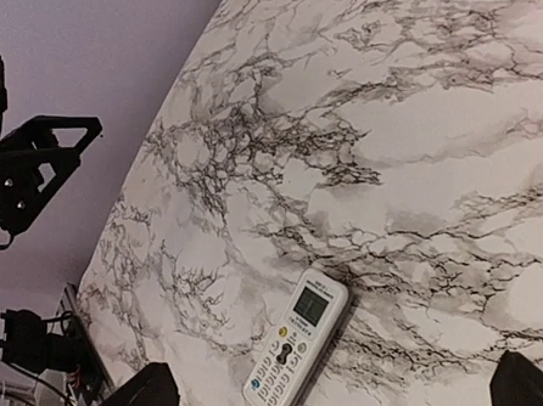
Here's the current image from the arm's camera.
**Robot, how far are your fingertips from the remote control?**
23.4 centimetres

